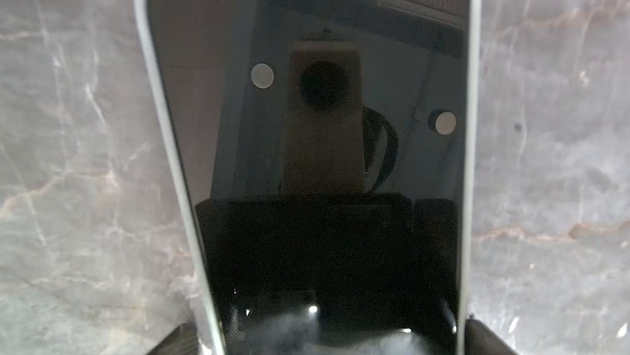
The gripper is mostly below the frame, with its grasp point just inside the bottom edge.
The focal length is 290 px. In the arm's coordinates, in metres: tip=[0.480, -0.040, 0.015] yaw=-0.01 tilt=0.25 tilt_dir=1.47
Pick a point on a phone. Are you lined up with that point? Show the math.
Phone: pixel (335, 280)
Spot straight below the gripper: (325, 344)
Gap right in the picture ≈ 0.003 m
Gap up in the picture ≈ 0.026 m
Picture right, in the arm's axes = (cos(yaw), sin(yaw)) = (cos(-0.01), sin(-0.01)) = (1.000, -0.010)
Picture up, in the arm's axes = (-sin(yaw), cos(yaw)) = (0.010, 1.000)
Move = gap right × picture right + gap up × picture up = 0.003 × (1.000, -0.010) + 0.026 × (0.010, 1.000) = (0.003, 0.026) m
Target = tip + move = (0.480, -0.040) + (0.003, 0.026) = (0.483, -0.014) m
Distance to move = √(0.003² + 0.026²) = 0.026 m
Lined up (within 0.02 m)? 0.026 ≥ 0.02, so no
